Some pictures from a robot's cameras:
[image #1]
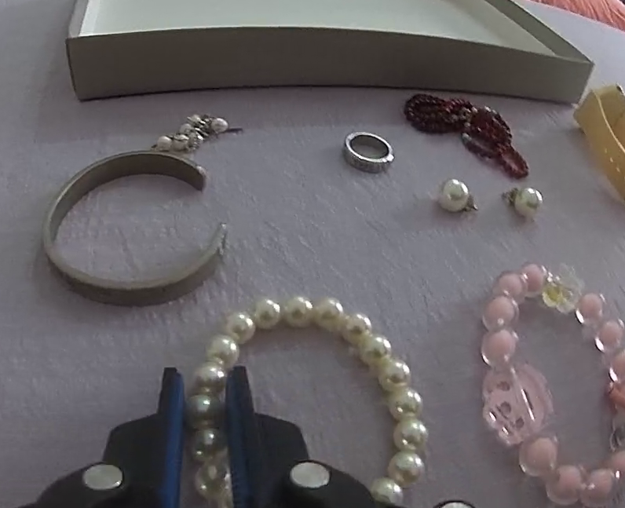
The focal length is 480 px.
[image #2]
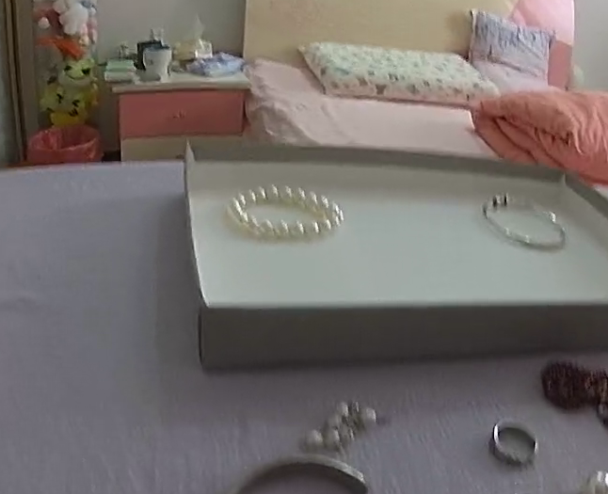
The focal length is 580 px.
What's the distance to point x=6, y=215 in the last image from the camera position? Around 36.7 centimetres.
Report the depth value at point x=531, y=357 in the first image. I'd say 15.3 centimetres.
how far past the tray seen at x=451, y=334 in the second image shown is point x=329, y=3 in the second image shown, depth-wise Roughly 189.2 centimetres.
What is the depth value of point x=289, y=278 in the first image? About 15.8 centimetres from the camera.
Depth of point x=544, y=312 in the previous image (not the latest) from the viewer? 16.8 centimetres.
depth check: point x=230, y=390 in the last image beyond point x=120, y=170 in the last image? no
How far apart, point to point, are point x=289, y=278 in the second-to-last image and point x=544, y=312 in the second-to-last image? The distance is about 9.8 centimetres.
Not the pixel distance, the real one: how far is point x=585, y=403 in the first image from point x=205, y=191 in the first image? I'd say 16.1 centimetres.
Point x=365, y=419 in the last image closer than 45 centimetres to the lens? yes
